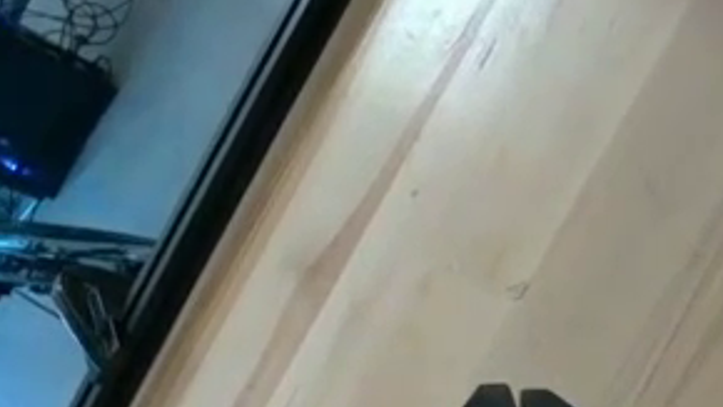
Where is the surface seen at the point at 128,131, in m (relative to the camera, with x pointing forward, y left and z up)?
(2.591, 0.709, 0.215)

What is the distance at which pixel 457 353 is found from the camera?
283 millimetres

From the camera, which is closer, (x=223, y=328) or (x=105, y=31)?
(x=223, y=328)

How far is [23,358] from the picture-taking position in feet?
8.124

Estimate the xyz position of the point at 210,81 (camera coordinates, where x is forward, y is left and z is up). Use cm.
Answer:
(233.8, 41.2, 33.3)

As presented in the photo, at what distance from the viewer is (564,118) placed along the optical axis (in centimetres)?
28.9

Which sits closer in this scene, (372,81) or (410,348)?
(410,348)

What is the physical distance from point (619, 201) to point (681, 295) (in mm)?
41

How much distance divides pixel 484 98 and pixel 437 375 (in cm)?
11.1

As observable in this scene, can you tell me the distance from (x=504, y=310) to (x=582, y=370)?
3.9 centimetres

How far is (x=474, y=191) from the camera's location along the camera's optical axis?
0.307 meters

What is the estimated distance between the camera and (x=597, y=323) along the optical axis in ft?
0.815

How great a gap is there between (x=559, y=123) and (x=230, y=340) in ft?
0.605

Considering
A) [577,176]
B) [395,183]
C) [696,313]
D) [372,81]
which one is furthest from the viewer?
[372,81]

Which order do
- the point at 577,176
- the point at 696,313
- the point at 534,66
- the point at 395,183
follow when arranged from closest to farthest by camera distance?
the point at 696,313, the point at 577,176, the point at 534,66, the point at 395,183

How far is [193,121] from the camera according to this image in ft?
7.620

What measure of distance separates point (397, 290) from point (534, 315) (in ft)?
0.217

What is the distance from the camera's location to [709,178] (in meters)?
0.240

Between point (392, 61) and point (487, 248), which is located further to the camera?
point (392, 61)

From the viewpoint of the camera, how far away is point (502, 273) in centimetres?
28.2

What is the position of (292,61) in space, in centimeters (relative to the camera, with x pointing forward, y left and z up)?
(41.3, 3.3, 6.9)

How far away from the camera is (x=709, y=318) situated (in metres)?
0.223

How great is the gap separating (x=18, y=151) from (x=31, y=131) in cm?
7.6
